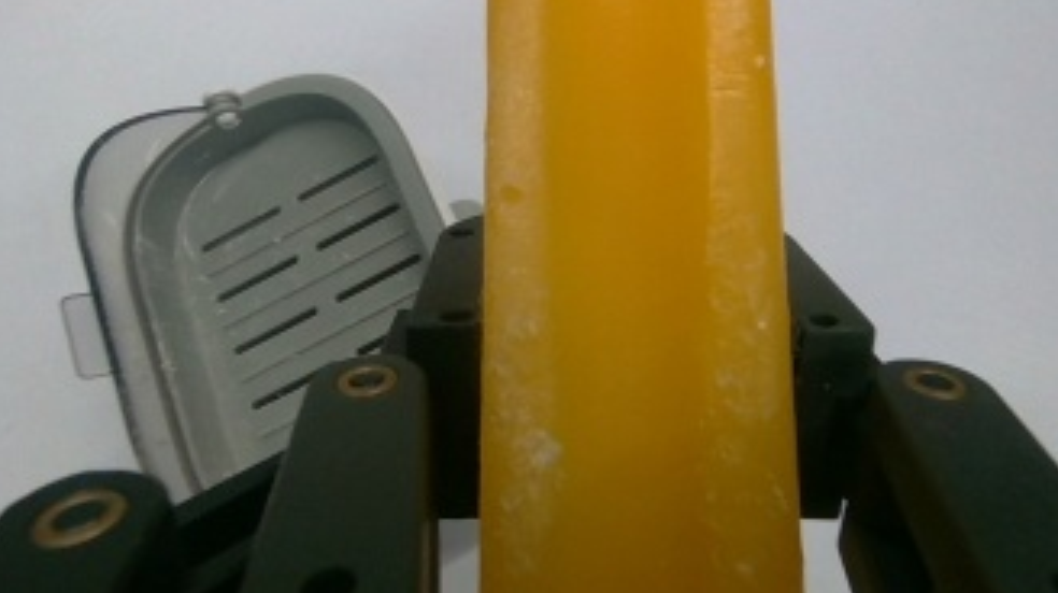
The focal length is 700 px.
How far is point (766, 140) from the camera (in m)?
0.077
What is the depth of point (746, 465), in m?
0.071
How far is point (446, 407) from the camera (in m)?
0.084
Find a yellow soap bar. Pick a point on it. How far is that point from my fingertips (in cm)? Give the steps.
Where the fingertips would meet: at (595, 260), depth: about 10.8 cm
Yellow soap bar: at (637, 507), depth: about 7.0 cm
Forward = object depth - fingertip depth = 7.0 - 10.8 = -3.8 cm
Right of the fingertips: about 0.3 cm
Down from the fingertips: about 2.6 cm
Distance = sqrt(forward^2 + right^2 + down^2) = sqrt((-3.8)^2 + 0.3^2 + 2.6^2) = 4.6 cm
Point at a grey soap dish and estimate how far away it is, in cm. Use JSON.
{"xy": [259, 230], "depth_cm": 19.8}
